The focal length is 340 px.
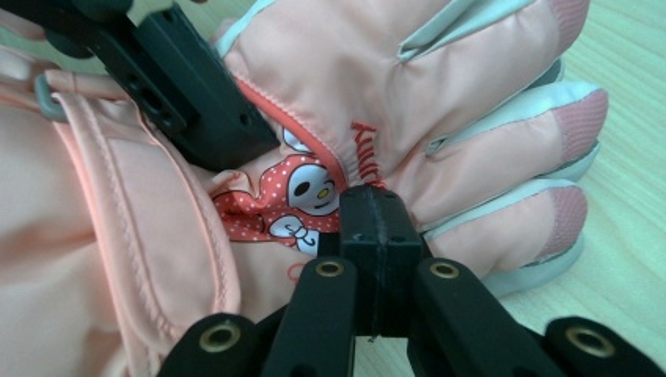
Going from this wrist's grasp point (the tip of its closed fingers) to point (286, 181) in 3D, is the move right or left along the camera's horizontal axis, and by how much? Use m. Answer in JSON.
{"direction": "left", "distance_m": 0.023}

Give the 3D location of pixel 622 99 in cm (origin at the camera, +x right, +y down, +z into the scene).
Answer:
(13.9, -4.2, 16.2)

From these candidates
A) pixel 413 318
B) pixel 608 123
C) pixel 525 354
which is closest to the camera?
pixel 525 354

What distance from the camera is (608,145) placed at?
0.498 ft

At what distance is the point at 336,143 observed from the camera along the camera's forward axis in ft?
0.299

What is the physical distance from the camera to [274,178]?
0.363 feet

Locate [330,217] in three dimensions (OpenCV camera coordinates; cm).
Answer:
(-0.1, 0.9, 9.9)

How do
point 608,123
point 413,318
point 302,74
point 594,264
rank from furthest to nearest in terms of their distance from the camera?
1. point 608,123
2. point 594,264
3. point 302,74
4. point 413,318

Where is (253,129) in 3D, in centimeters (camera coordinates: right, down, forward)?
(-2.4, -1.8, 10.4)

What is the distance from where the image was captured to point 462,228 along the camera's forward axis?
9.5 centimetres

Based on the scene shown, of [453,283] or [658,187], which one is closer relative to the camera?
[453,283]

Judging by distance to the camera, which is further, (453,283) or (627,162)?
(627,162)

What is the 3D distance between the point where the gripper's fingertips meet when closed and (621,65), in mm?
165

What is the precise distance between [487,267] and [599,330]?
0.130 ft

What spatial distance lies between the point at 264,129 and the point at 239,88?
0.048 ft

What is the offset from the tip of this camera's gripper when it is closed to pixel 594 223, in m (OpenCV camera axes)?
(0.096, 0.008, 0.023)

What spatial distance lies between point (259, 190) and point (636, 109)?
0.178 meters

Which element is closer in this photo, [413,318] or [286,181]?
[413,318]

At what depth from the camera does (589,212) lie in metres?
0.138

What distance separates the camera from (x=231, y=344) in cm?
5.4

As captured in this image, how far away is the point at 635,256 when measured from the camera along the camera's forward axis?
130 millimetres

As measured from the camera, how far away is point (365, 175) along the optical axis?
10.0cm

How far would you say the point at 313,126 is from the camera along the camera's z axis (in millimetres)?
95

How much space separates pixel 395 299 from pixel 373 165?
38mm

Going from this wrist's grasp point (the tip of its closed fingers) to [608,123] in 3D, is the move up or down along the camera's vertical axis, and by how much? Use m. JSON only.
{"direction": "up", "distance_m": 0.037}

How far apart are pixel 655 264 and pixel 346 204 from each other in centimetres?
12.7

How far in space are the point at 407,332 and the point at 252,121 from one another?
7.2 centimetres
